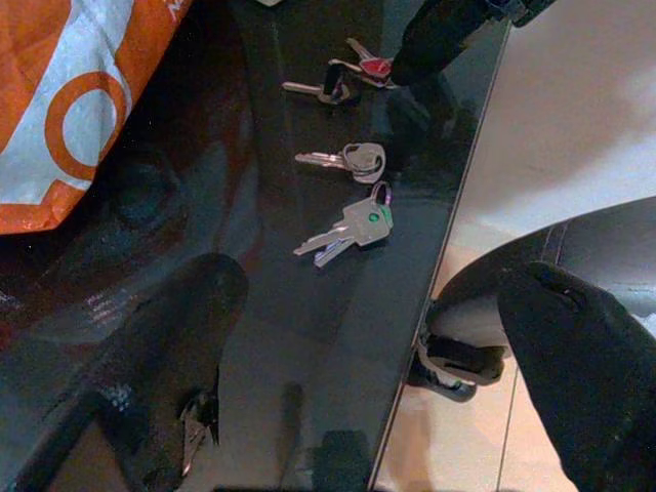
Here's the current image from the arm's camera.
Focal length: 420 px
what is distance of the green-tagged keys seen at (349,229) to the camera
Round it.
23 cm or so.

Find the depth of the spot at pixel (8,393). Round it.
Roughly 21 cm from the viewpoint.

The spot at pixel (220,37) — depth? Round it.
I'd estimate 31 cm.

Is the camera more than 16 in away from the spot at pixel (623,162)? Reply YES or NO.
YES

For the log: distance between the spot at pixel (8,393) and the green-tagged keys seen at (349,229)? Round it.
19 cm

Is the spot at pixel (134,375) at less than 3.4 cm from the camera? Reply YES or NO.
NO

